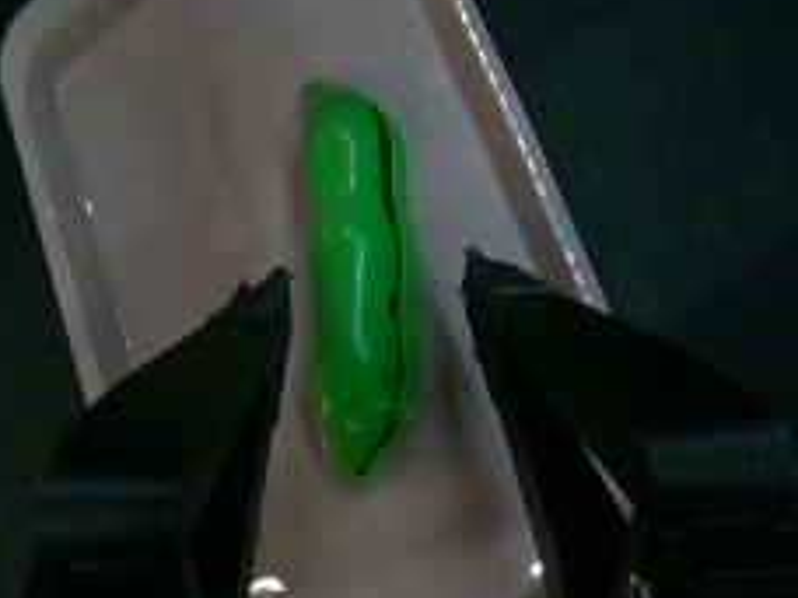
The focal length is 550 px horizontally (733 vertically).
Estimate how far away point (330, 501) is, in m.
0.17
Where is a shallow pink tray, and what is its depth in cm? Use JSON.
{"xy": [152, 26], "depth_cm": 21.3}
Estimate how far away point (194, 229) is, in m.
0.20
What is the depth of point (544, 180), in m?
0.18
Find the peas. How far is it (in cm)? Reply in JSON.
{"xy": [358, 271], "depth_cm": 15.9}
